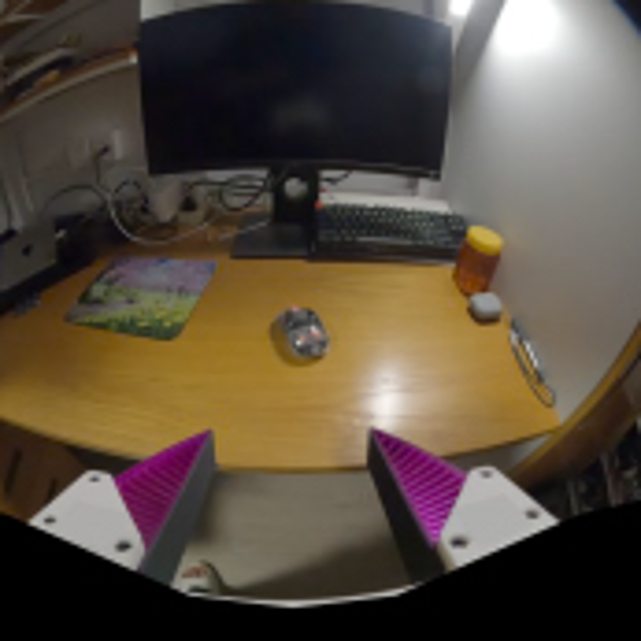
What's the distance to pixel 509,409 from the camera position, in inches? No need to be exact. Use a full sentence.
Pixel 509,409 sits 16 in from the camera.
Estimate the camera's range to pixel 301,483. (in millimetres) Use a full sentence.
The distance between the lens and pixel 301,483 is 1103 mm.
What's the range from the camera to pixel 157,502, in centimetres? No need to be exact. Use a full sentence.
From the lens, pixel 157,502 is about 9 cm away.
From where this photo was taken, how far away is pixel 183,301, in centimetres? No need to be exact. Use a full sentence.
Pixel 183,301 has a depth from the camera of 52 cm.
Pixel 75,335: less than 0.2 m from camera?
No
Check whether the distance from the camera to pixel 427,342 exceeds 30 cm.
Yes
